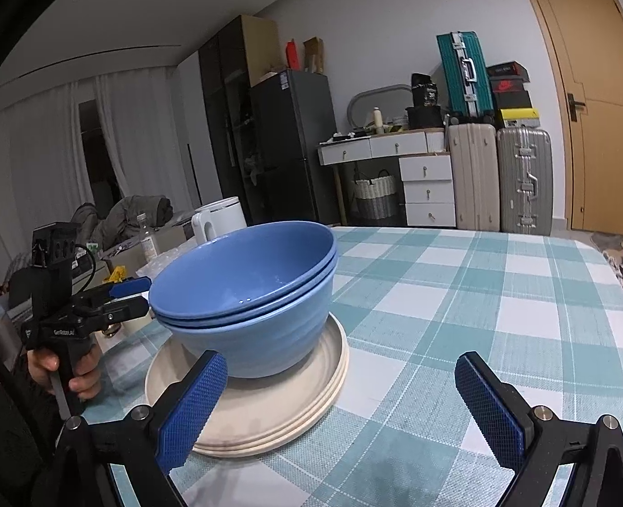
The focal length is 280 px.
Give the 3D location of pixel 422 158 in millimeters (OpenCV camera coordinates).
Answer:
(776, -696, 1793)

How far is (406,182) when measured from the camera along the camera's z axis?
1.952 m

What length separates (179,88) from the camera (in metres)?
3.100

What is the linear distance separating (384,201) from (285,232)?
1966mm

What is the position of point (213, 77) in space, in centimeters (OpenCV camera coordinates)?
(-124.6, -214.6, 274.9)

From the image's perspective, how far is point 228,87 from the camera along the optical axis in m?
2.693

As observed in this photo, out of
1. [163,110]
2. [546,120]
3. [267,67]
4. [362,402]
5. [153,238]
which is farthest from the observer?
[163,110]

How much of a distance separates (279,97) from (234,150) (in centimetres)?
98.8

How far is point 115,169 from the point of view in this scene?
8.855ft

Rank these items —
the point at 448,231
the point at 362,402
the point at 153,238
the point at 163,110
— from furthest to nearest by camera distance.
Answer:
the point at 163,110, the point at 153,238, the point at 448,231, the point at 362,402

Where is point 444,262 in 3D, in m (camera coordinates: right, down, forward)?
(0.236, 0.014, 0.456)

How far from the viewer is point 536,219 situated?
4.584 ft

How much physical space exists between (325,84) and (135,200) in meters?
2.021

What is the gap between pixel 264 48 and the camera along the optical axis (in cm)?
244.1

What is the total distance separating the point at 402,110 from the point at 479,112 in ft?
2.535

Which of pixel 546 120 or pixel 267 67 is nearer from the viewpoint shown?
pixel 546 120

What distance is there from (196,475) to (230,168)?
3319mm

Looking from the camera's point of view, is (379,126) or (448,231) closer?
(448,231)

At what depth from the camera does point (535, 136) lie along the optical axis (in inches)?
47.90

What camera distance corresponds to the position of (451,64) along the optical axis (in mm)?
1429

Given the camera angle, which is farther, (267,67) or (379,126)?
(267,67)

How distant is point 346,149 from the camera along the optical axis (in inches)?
83.47

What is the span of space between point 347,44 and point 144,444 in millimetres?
3034
